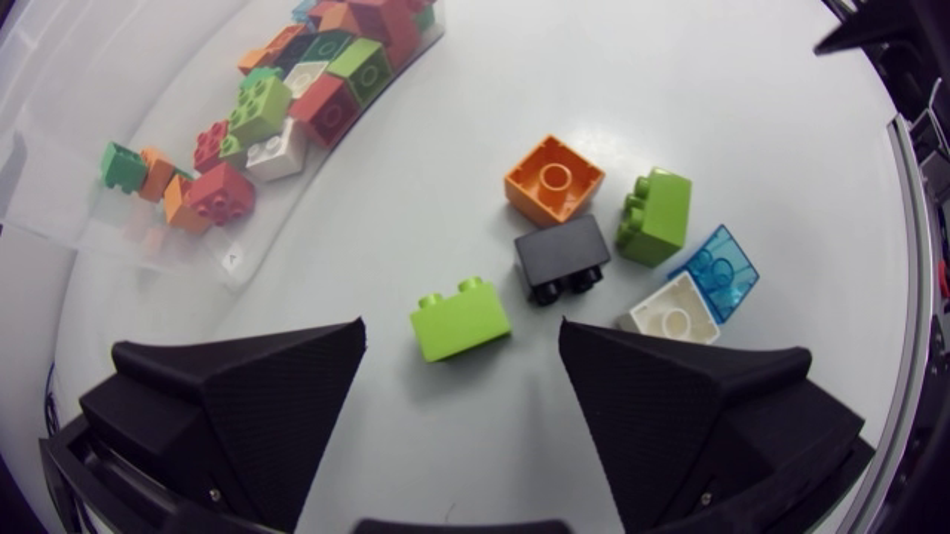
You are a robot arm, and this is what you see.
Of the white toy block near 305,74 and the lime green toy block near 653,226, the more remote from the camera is the white toy block.
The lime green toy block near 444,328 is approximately 1.8 cm in width.
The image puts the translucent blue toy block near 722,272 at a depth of 11.1 cm.
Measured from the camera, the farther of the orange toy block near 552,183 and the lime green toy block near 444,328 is the orange toy block.
